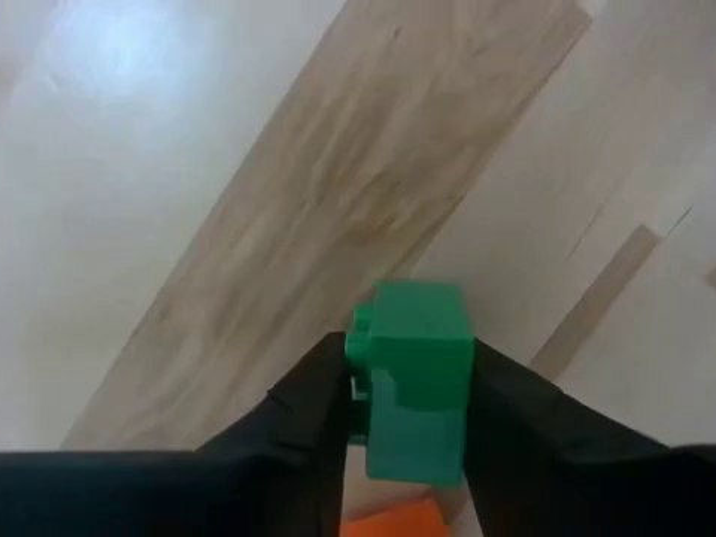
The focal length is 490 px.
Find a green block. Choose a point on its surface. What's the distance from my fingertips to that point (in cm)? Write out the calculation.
Where the fingertips would meet: at (396, 357), depth: about 11.0 cm
Green block: at (409, 345), depth: about 8.7 cm
Ahead = object depth - fingertip depth = 8.7 - 11.0 = -2.3 cm
Right of the fingertips: about 0.0 cm
Down from the fingertips: about -0.6 cm
Distance = sqrt(ahead^2 + right^2 + down^2) = sqrt((-2.3)^2 + 0.0^2 + (-0.6)^2) = 2.4 cm
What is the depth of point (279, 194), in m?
0.106
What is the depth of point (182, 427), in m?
0.119
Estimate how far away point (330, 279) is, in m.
0.114
